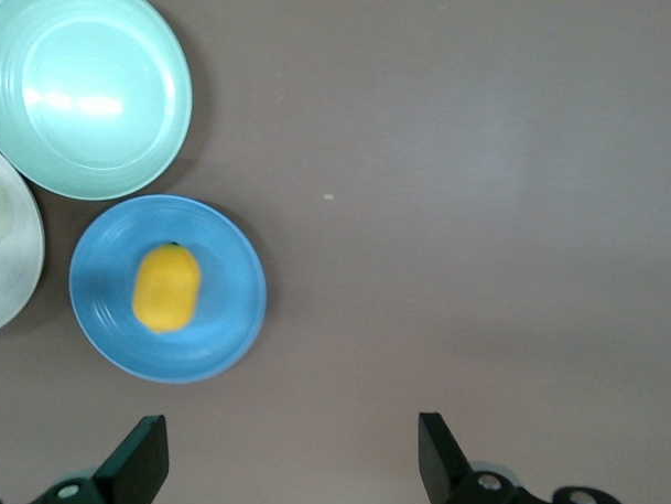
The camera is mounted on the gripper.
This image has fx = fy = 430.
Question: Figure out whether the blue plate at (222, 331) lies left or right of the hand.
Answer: left

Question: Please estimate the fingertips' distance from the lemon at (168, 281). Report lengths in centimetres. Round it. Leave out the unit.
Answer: 27

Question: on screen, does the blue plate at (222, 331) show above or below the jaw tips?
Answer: above

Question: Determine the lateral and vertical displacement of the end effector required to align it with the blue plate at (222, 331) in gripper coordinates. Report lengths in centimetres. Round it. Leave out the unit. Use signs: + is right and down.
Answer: [-9, 4]

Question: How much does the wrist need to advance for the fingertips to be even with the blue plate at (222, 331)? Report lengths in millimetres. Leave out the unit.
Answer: 288

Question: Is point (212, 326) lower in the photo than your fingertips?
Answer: no

